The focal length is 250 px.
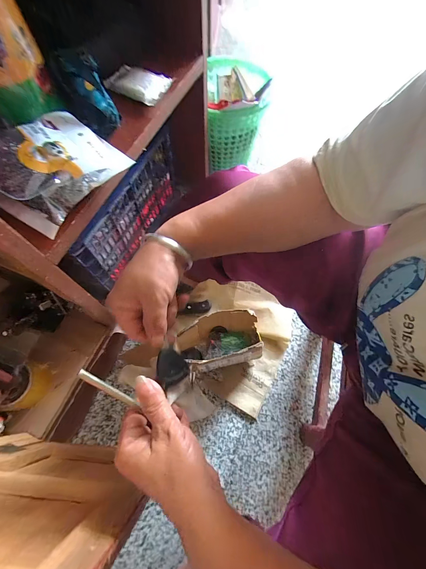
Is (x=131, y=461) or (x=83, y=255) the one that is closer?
(x=131, y=461)

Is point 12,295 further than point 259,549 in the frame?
Yes

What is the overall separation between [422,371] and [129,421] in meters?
0.246

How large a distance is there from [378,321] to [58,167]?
0.400m

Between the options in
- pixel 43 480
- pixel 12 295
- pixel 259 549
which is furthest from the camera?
pixel 12 295

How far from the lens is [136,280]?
9.25 inches

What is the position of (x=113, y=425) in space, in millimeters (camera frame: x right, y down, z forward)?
(-242, 342, 607)

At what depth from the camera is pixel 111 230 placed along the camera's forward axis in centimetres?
62.6

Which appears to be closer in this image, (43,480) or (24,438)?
(43,480)

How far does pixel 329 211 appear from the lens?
267 millimetres

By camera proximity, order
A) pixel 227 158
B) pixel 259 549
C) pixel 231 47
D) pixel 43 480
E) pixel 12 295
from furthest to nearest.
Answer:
pixel 231 47
pixel 227 158
pixel 12 295
pixel 43 480
pixel 259 549

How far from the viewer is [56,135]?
34.3cm

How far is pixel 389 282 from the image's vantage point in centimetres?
19.9

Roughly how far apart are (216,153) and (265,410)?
79.7 cm

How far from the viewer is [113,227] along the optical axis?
0.626m

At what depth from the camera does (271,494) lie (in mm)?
558

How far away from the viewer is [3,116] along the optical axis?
0.353 metres

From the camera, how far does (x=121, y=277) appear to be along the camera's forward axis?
23.6 cm

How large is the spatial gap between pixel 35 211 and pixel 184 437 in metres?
0.345

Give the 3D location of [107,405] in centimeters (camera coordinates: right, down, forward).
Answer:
(-26.6, 30.3, 62.9)

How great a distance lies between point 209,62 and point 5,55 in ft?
2.298

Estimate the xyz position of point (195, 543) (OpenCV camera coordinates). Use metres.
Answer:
(-0.012, 0.179, 0.173)

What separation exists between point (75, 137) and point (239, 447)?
69.0 centimetres
